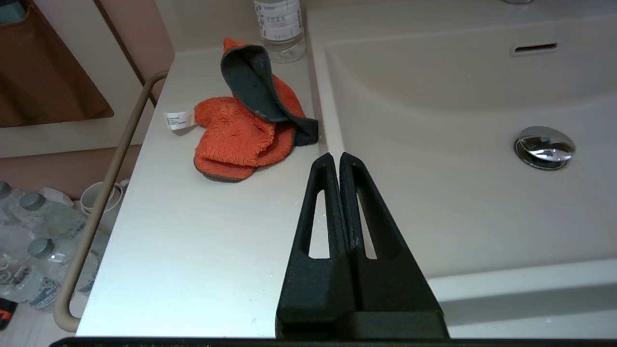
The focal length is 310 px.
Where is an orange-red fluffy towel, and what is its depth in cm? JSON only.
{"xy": [247, 142], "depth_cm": 33.1}
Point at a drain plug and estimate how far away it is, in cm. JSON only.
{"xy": [545, 148], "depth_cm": 40.0}
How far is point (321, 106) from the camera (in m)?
0.320
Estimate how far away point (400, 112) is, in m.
0.441
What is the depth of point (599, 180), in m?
0.371
